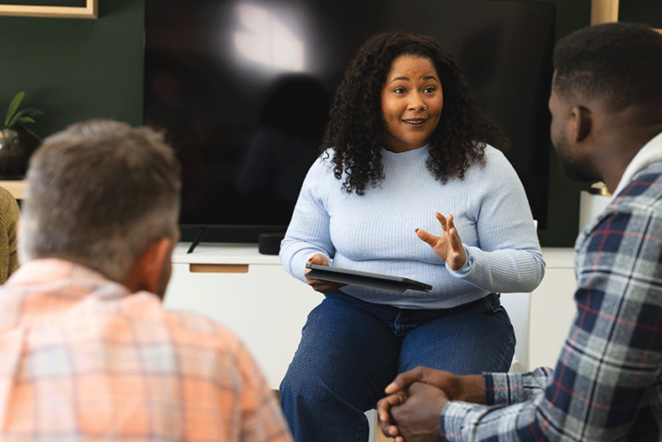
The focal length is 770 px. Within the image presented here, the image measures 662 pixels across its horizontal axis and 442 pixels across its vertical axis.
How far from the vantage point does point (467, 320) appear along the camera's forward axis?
1698mm

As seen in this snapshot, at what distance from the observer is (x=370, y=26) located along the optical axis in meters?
3.00

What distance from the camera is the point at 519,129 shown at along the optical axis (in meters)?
3.04

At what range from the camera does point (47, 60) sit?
3.15 meters

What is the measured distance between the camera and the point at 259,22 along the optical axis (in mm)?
2994

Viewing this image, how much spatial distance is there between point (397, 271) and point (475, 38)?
154 cm

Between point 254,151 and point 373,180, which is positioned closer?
point 373,180

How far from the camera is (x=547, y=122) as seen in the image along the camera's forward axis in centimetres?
304

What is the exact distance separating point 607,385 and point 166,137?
2331mm

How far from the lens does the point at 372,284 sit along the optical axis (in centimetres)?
155

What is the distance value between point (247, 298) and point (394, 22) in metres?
1.20

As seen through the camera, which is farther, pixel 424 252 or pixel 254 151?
pixel 254 151

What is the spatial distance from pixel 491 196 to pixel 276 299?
1224 millimetres

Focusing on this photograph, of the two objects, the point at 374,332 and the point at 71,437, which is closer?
the point at 71,437

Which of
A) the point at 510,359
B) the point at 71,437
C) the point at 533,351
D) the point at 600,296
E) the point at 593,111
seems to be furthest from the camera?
the point at 533,351

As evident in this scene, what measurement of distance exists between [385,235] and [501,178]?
307mm

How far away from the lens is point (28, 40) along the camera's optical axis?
3.14 meters

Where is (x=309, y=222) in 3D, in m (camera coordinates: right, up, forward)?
(-0.05, 0.00, 1.94)

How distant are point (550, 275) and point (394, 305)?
127 centimetres

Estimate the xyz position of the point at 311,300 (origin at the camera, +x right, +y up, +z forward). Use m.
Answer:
(-0.07, -0.29, 2.80)

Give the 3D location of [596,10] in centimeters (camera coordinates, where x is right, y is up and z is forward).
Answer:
(108, 85, 310)

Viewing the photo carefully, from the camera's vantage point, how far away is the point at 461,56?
300cm

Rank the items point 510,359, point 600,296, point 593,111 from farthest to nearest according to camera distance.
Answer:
1. point 510,359
2. point 593,111
3. point 600,296
